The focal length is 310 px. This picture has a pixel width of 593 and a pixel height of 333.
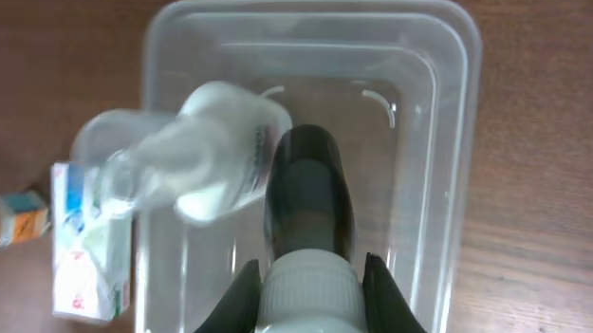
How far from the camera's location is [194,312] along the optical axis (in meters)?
0.252

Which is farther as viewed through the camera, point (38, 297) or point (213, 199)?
point (38, 297)

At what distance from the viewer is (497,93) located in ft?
0.649

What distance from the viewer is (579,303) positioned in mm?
198

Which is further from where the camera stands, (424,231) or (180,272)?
(180,272)

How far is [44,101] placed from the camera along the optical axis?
266mm

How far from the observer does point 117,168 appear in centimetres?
9.2

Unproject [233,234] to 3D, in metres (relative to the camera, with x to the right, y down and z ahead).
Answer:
(-0.049, 0.053, 0.240)

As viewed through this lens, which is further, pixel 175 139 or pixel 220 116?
pixel 220 116

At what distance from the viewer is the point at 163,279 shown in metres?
0.256

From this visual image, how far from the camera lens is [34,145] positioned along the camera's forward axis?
0.889ft

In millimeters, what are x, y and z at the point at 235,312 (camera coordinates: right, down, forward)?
(-12, 30, 63)

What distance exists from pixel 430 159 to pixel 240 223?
0.145 m

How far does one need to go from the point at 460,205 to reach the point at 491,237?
29 mm

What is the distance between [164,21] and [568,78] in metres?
0.233

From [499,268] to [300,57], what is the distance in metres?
0.197

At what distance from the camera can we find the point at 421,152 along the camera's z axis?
209 millimetres

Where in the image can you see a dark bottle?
(306, 197)
